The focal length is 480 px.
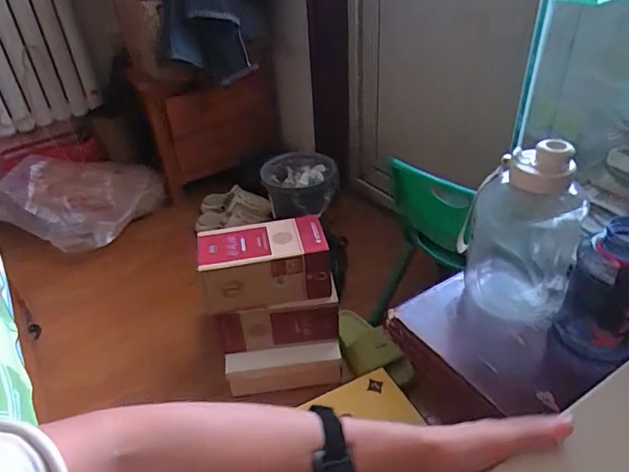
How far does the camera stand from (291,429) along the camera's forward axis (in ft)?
1.175

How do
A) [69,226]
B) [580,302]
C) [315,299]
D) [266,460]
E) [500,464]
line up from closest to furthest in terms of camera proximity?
1. [266,460]
2. [500,464]
3. [580,302]
4. [315,299]
5. [69,226]

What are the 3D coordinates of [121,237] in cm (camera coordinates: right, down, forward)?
(-62.5, 0.4, 152.5)

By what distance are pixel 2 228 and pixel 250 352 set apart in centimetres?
96.8

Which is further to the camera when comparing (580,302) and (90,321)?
(90,321)

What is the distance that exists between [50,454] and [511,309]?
1.819 feet

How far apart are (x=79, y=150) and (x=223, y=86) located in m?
0.640

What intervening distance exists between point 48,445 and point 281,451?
155 mm

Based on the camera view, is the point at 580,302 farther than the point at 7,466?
Yes

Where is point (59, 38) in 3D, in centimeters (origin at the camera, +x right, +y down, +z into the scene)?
(-82.0, -63.5, 150.3)

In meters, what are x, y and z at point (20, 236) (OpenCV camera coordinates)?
(-0.950, 0.001, 1.507)

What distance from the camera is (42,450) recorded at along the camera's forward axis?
264 millimetres

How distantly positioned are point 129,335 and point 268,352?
0.536 metres

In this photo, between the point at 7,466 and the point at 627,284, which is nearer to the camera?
the point at 7,466

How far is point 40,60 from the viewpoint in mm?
1554

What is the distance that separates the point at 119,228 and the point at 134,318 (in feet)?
1.009

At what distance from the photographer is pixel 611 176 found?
765 millimetres

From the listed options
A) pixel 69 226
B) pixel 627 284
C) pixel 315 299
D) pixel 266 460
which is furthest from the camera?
pixel 69 226

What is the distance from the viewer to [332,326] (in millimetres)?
1148

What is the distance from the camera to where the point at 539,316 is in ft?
2.079

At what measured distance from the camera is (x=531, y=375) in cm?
64.1

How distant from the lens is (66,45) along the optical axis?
1539 mm

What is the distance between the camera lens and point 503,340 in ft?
2.130
